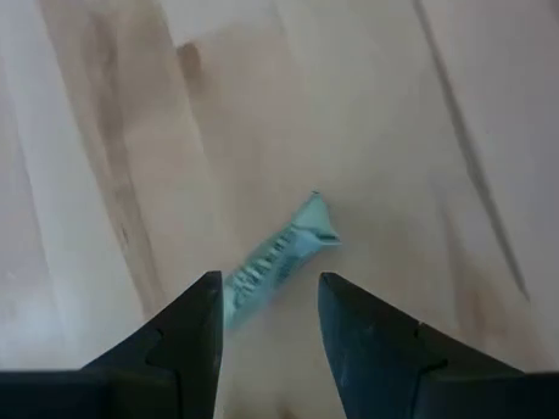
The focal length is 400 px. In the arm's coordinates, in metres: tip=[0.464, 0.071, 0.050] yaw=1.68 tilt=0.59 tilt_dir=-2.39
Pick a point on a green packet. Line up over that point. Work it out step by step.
Green packet: pixel (272, 258)
Where the gripper would land: (298, 284)
Error right in the image ≈ -0.008 m
Error up in the image ≈ 0.009 m
Image right, in the arm's axes = (cos(yaw), sin(yaw)) = (cos(1.68), sin(1.68)) = (-0.109, 0.994)
Image up, in the arm's axes = (-sin(yaw), cos(yaw)) = (-0.994, -0.109)
Move = error right × image right + error up × image up = -0.008 × (-0.109, 0.994) + 0.009 × (-0.994, -0.109) = (-0.008, -0.009) m
Target = tip + move = (0.464, 0.071) + (-0.008, -0.009) = (0.456, 0.062) m
Distance to move = √((-0.008)² + (-0.009)²) = 0.012 m
Lined up already (within 0.02 m)? 0.012 < 0.02, so yes
